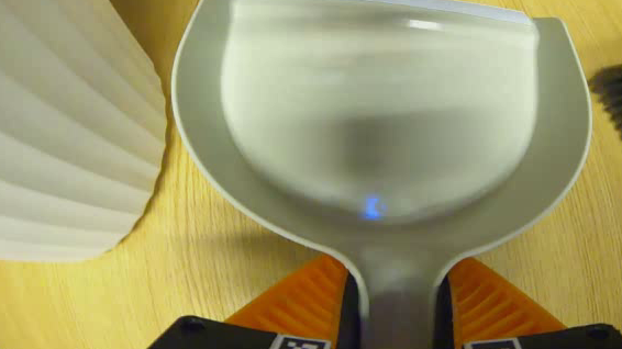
**Taking depth into account, what's the distance between pixel x=600, y=213 and pixel x=559, y=228? Use cm.**
3.6 centimetres

**More than 30 centimetres between the camera and pixel x=559, y=228?**
No

**Check if pixel x=419, y=218 is closer to camera than pixel x=493, y=327.**
No

**I want to know how far pixel x=419, y=218 is from pixel x=548, y=269. Use cm.**
10.7 centimetres

**What's the distance to pixel x=548, y=269 from the camera position? Use cm.**
17.3 centimetres

**please estimate depth for pixel x=600, y=213
Use cm.**
17.3 centimetres

